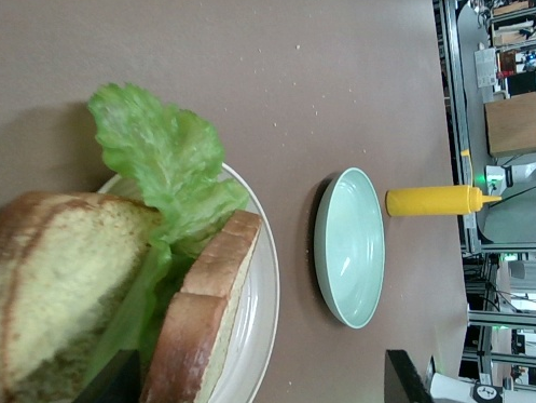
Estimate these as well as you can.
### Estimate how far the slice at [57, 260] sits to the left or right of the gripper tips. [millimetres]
Close to 81mm to the left.

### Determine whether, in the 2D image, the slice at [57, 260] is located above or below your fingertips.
In the 2D image, the slice at [57, 260] is above the fingertips.

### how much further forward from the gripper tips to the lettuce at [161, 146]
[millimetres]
66mm from the fingertips.

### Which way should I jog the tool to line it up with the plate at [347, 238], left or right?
Right, no doubt.

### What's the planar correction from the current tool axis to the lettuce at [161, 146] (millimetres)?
I'd say 59mm to the left and 85mm up.

